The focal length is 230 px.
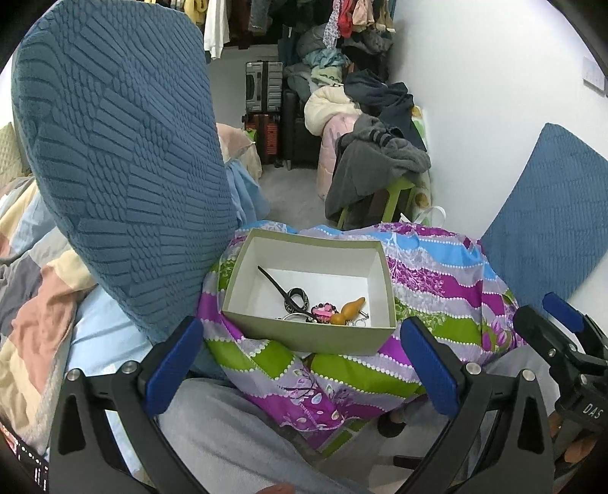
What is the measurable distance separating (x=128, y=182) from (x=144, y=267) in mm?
87

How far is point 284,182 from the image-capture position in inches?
62.50

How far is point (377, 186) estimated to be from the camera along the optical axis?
2.799ft

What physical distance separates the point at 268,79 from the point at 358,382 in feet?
5.561

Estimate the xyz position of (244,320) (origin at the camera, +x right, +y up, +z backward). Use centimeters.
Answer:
(-7.6, -9.4, -29.9)

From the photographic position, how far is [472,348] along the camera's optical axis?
0.361 m

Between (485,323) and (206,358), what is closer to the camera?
(206,358)

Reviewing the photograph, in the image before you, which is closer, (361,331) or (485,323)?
(361,331)

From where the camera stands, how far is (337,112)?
1081 millimetres

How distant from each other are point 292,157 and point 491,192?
54.19 inches

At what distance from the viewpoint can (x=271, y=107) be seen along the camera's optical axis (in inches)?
55.90

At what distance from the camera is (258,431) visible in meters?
0.233

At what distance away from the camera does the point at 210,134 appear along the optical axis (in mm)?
351

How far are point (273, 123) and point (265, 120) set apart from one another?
0.063 m

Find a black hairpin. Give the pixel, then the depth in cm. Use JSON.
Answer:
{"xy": [274, 286], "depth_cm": 45.9}

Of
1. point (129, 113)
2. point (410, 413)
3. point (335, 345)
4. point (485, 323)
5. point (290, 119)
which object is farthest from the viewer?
point (290, 119)

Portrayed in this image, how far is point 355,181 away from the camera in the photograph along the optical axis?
0.919 meters

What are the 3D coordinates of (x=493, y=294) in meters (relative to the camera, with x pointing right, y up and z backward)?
(0.506, -0.115, -0.453)
